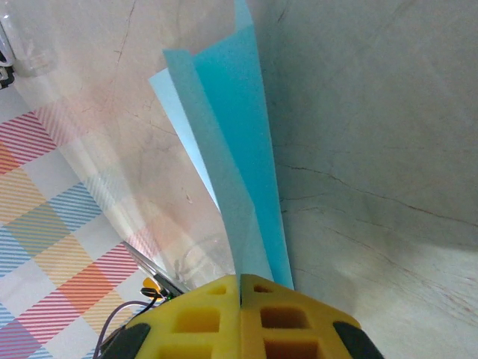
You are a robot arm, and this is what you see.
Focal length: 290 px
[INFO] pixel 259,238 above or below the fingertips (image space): above
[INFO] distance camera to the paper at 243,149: 9.7 cm
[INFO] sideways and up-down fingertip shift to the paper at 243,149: right 0.1 cm, up 3.9 cm
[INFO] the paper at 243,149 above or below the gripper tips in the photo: above
